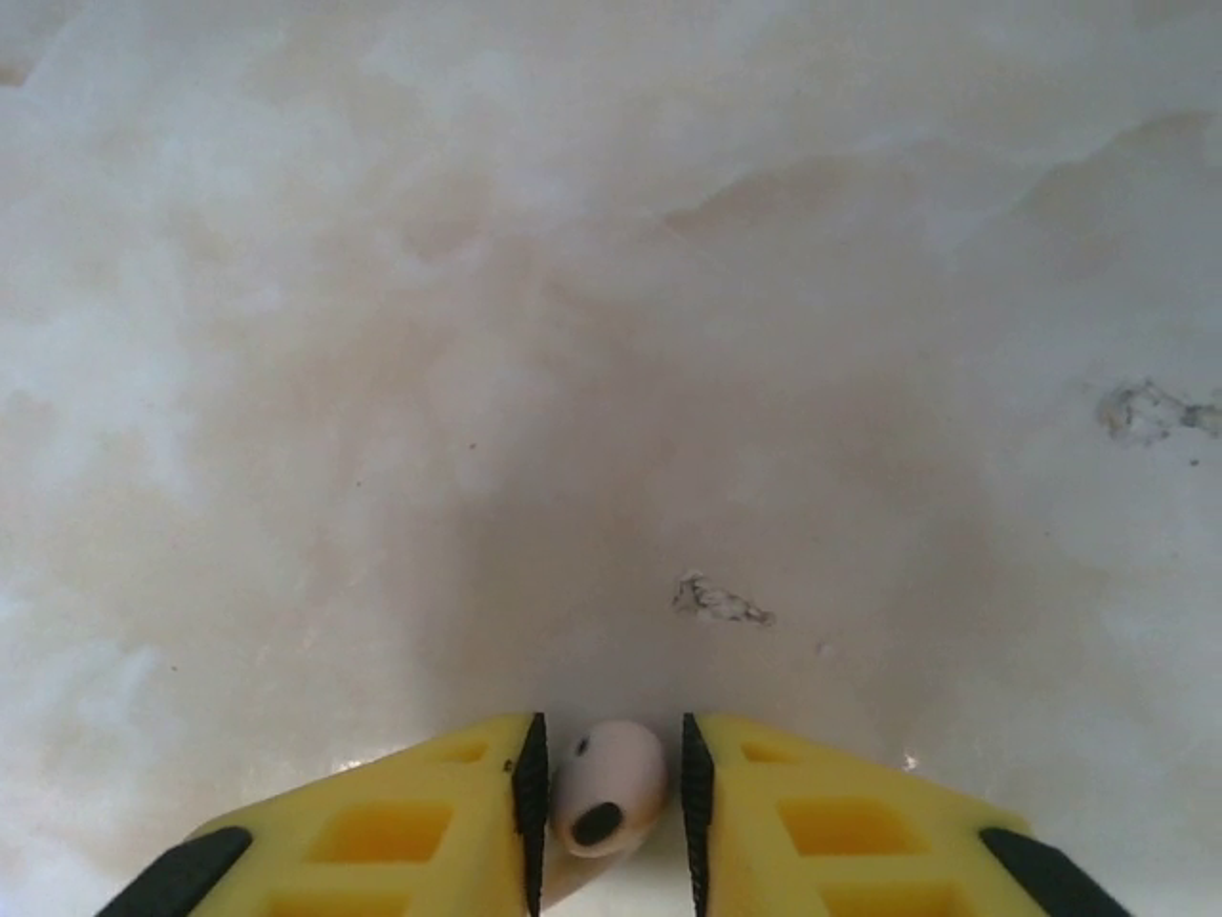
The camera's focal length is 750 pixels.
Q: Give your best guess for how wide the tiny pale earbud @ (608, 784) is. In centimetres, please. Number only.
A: 1.3
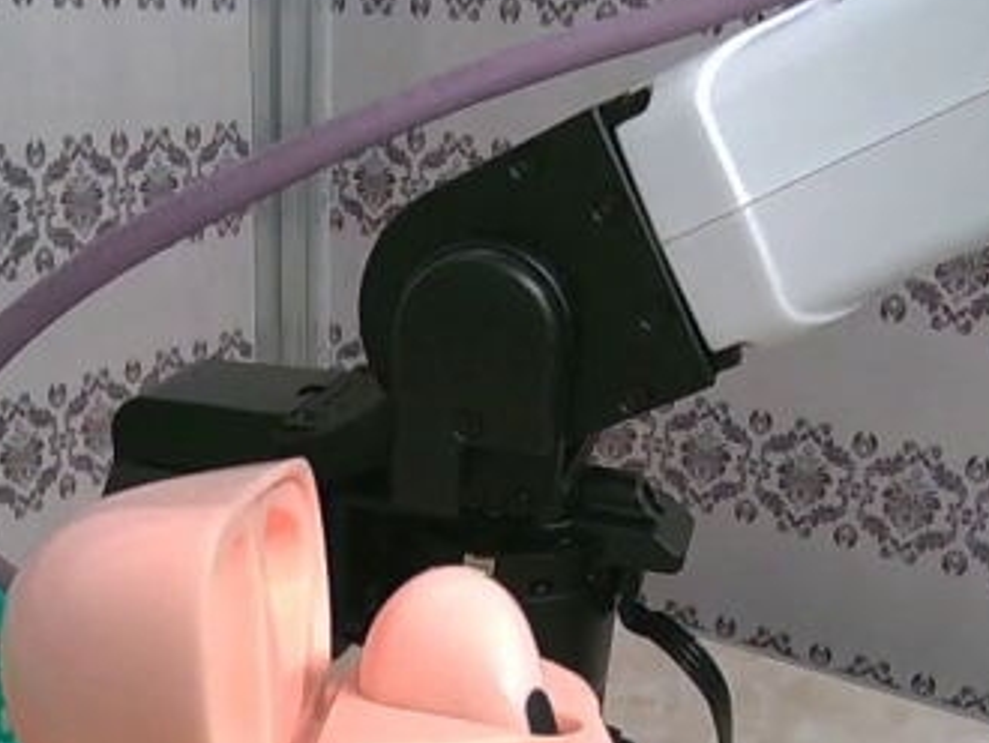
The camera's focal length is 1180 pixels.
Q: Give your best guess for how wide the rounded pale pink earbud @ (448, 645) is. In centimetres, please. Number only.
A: 1.2
